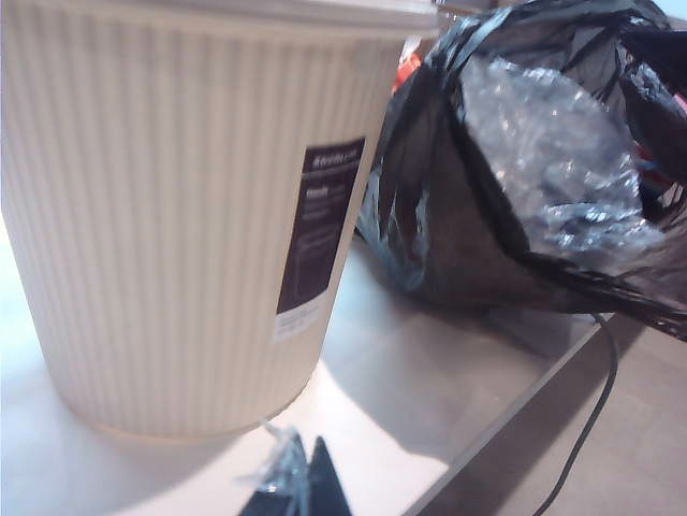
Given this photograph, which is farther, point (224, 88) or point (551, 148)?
point (551, 148)

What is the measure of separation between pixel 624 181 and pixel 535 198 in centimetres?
6.0

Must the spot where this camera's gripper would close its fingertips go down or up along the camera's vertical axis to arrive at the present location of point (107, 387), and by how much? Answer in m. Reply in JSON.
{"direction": "down", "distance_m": 0.033}

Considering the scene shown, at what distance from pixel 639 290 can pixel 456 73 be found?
16.9cm

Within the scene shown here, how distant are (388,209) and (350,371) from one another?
0.443 feet

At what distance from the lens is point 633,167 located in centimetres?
31.3

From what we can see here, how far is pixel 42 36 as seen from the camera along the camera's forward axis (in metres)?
0.168

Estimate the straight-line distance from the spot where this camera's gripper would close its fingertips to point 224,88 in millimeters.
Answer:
138

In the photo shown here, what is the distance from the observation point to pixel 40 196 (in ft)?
0.695

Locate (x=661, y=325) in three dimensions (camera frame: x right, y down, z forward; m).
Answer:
(0.168, 0.036, 0.267)

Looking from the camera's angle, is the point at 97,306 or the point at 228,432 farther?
the point at 228,432

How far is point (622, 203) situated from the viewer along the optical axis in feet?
0.981

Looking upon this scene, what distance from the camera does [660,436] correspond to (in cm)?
150.9

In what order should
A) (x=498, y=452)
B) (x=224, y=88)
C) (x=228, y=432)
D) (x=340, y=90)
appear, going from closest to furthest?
(x=224, y=88), (x=340, y=90), (x=228, y=432), (x=498, y=452)

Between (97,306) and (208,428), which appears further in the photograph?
(208,428)

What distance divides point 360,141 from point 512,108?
0.128 m

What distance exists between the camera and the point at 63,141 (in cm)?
19.1

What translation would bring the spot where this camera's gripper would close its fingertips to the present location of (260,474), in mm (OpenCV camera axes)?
(-45, 89, 195)

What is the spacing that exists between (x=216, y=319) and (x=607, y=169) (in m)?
0.254

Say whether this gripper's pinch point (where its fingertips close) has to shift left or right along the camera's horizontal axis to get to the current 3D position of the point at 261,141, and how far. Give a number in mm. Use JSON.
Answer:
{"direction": "left", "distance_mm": 29}

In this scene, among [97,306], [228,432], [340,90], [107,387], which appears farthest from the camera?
[228,432]

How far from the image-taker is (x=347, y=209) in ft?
0.894

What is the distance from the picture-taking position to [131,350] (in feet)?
0.833

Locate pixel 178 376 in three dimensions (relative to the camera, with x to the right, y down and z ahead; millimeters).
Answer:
(-95, 64, 267)

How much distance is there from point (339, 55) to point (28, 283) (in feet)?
0.660

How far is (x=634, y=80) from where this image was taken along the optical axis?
378mm

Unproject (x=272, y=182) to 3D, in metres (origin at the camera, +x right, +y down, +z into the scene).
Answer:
(-0.036, -0.034, 0.217)
